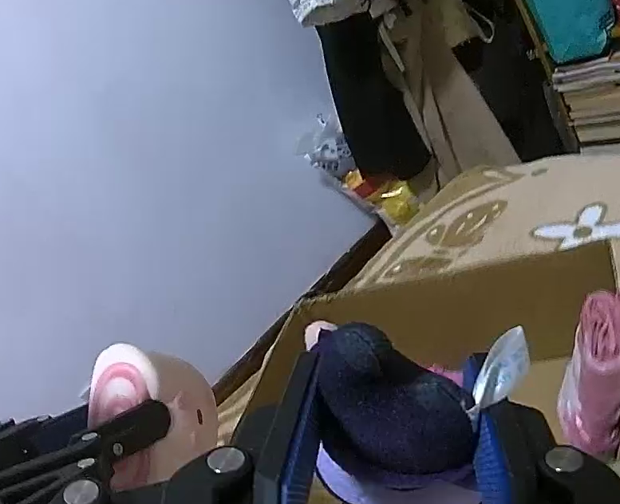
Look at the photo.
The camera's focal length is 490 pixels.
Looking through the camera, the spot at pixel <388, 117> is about 45.8 in away.
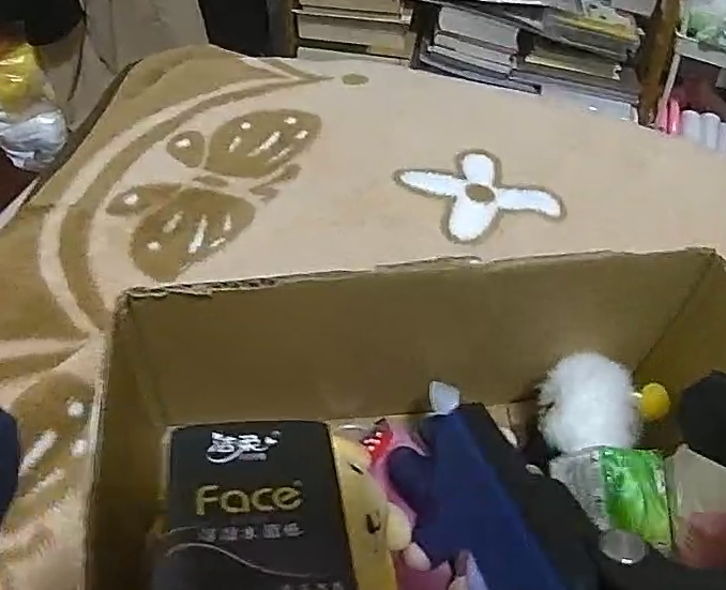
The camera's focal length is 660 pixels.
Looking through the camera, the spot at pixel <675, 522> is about 8.8 in away.
